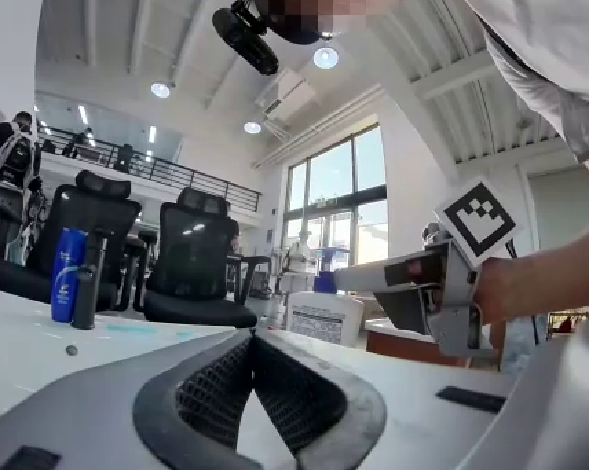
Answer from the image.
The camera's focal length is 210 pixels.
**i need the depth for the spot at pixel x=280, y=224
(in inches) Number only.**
260.8

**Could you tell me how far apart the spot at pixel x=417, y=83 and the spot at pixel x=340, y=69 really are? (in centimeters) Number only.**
387.8

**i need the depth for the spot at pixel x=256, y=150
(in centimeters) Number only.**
746.8

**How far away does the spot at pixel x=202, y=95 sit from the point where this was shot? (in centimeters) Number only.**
558.0

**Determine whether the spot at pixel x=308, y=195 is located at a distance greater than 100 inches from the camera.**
Yes.

